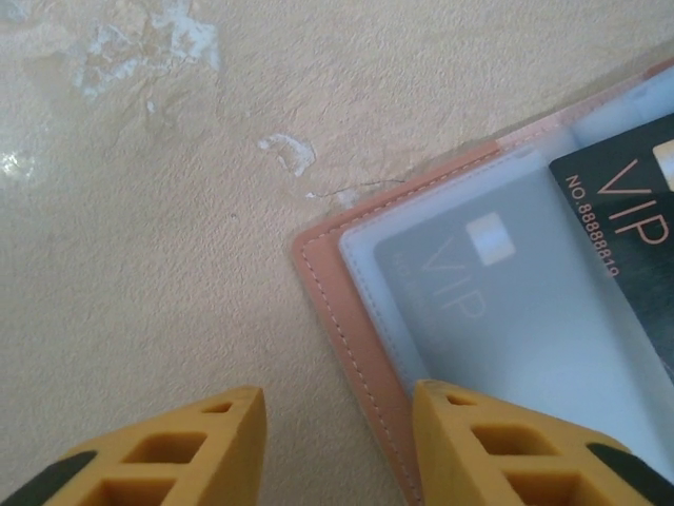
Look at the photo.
Going 10mm along the direction the fingers point: short of the frosted sleeve located at (364,253) still? Write 1 for yes and 0 for no. -> 1
Is the grey card located at (474,285) within a radius of 70mm around the gripper fingertips? Write 1 for yes and 0 for no. -> 1
Which way is the frosted sleeve located at (364,253) from the fingertips, left or right, and how far? -> 7mm to the right
Where does the frosted sleeve located at (364,253) lie vertically with respect to the gripper's line of approach, according to the wrist camera? -> 27mm up
